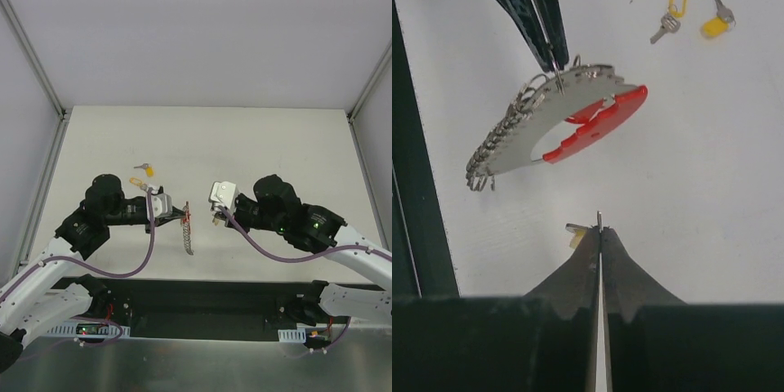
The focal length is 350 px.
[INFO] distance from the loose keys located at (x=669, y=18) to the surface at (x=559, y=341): 48.6 cm
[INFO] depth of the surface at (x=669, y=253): 39.6 cm
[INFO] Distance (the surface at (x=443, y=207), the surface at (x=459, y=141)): 7.0 cm
